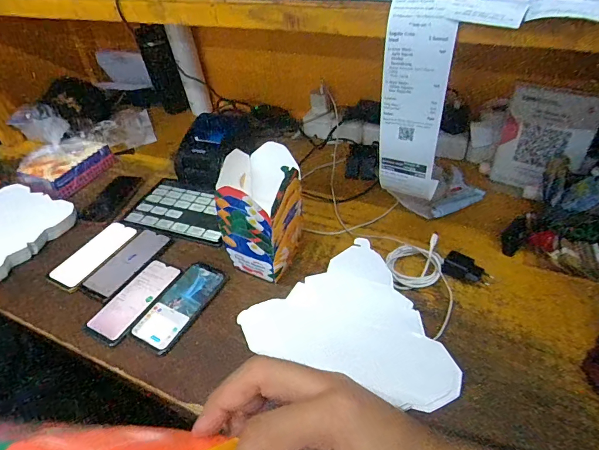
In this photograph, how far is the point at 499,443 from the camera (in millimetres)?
461

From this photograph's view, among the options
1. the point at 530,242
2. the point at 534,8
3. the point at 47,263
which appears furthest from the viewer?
the point at 47,263

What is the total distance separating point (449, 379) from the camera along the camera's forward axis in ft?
1.65

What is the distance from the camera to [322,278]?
1.999 ft

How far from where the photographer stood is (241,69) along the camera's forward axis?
1038mm

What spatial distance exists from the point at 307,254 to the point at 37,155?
70.7 centimetres

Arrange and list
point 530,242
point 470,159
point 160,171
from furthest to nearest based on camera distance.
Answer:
point 160,171, point 470,159, point 530,242

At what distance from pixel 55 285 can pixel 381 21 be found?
678 millimetres

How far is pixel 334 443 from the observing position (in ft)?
0.68

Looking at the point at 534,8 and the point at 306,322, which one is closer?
the point at 534,8

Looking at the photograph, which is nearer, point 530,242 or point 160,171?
point 530,242

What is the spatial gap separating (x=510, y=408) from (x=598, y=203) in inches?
13.79

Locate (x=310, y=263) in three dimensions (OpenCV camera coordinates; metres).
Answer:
(0.019, 0.069, 0.686)

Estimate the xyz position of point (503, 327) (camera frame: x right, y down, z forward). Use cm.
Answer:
(30.3, 15.2, 56.9)

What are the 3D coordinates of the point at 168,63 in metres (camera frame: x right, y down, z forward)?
(-0.360, -0.443, 1.049)

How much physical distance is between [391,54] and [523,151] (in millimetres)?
433

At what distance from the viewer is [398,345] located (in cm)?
54.1

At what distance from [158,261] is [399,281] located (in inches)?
17.03

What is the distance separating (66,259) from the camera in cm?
73.1

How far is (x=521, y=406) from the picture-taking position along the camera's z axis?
48.9cm

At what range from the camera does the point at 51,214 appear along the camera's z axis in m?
0.81

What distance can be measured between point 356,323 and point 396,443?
1.139 feet

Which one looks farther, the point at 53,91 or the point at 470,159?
the point at 53,91
